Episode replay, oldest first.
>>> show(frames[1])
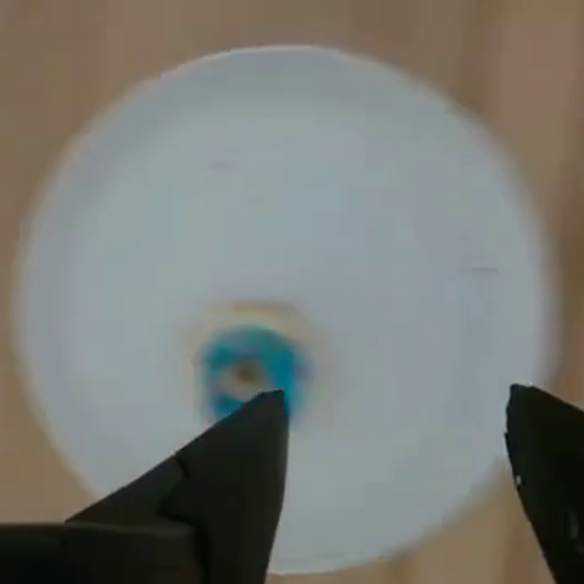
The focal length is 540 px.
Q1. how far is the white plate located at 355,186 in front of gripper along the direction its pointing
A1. roughly 0.115 m

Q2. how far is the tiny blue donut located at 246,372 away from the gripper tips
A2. roughly 0.106 m

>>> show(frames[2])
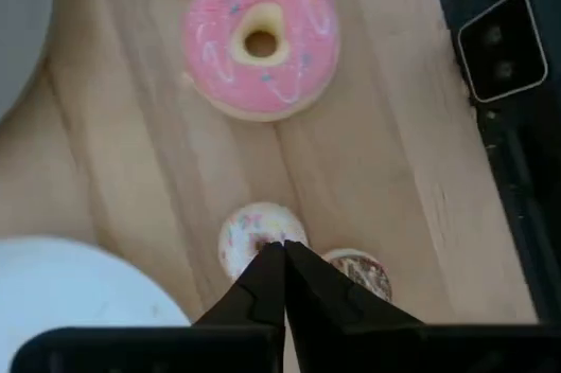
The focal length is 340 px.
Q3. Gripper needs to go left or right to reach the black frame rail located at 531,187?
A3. right

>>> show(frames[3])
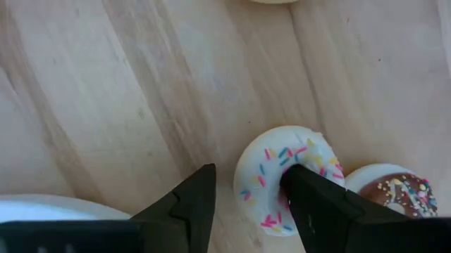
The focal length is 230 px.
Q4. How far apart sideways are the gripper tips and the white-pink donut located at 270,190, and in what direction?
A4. right: 0.008 m

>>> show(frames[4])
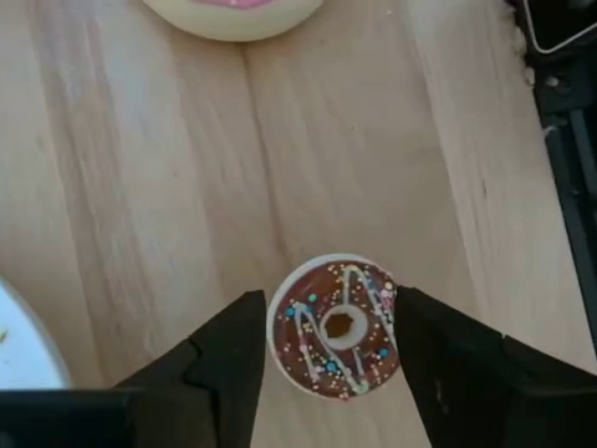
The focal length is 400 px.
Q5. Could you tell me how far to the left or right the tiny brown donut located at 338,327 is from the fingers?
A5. right: 0.006 m

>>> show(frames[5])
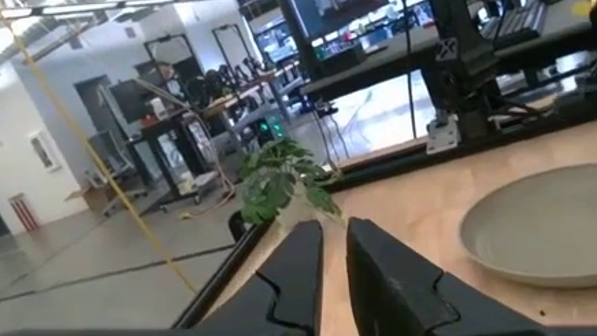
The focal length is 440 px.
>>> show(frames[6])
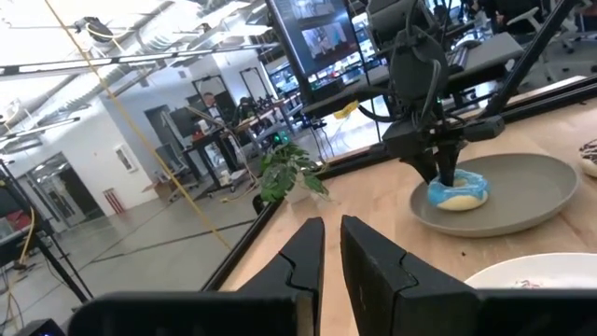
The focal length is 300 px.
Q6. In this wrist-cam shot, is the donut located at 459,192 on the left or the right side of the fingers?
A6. right

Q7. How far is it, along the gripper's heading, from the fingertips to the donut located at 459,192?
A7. roughly 0.269 m

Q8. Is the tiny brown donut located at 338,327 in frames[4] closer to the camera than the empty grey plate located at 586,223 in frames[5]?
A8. yes

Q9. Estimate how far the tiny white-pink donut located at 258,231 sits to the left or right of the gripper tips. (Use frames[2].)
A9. left: 0.005 m

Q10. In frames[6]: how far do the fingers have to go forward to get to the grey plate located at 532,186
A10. roughly 0.261 m

